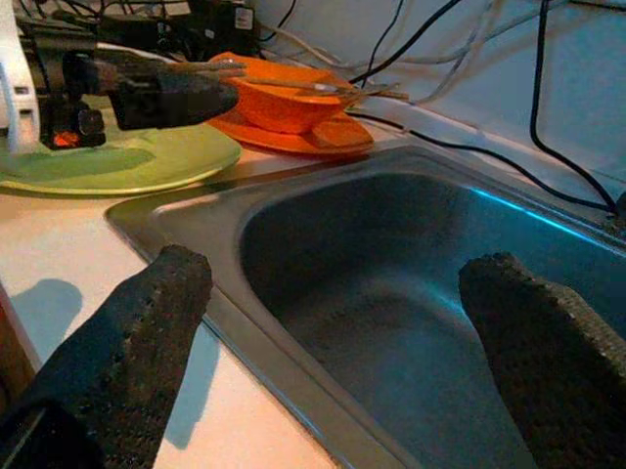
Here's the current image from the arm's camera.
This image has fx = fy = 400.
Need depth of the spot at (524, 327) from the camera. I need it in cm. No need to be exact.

Estimated at 8 cm.

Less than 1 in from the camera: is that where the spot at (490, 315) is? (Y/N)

N

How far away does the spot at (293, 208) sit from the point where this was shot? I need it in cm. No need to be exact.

Roughly 35 cm from the viewpoint.

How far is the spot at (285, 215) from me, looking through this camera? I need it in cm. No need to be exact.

34 cm or so.

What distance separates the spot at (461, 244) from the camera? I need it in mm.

It's about 468 mm away.

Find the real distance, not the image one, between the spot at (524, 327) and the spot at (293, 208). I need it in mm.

About 279 mm.

